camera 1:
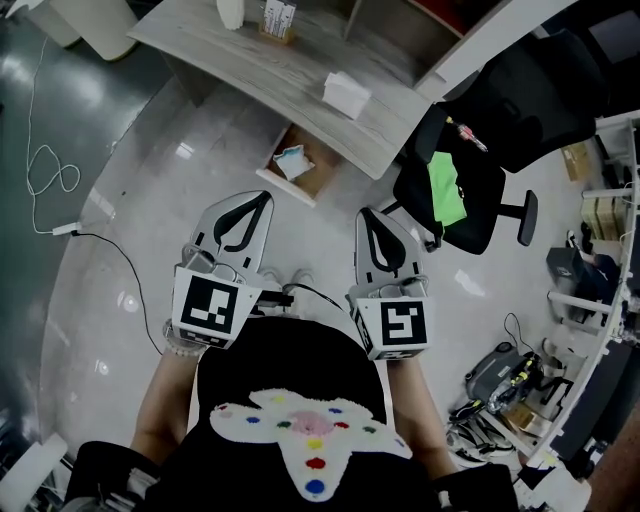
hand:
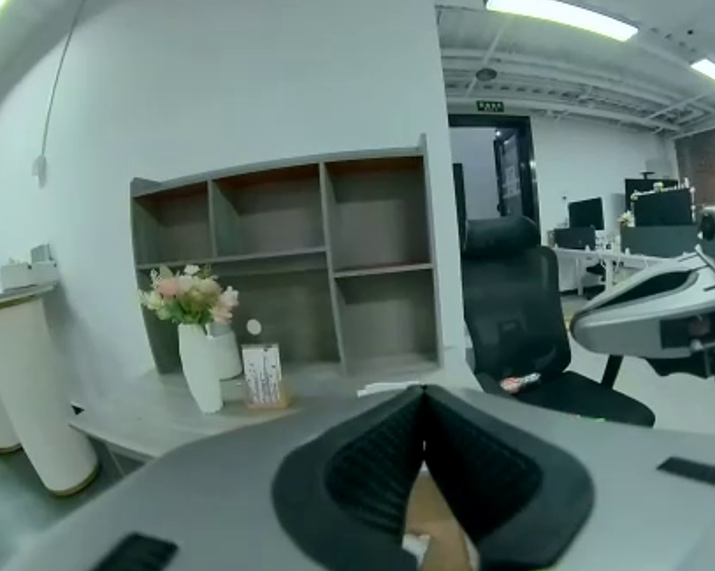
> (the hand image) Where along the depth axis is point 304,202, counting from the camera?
74.6 cm
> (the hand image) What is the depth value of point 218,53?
70.2 cm
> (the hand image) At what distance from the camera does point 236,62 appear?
70.0 cm
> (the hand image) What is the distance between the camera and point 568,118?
242.0 cm
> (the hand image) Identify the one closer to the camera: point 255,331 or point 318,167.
point 318,167
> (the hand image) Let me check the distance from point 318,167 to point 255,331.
53.0 cm
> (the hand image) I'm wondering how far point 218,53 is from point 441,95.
79.0 cm
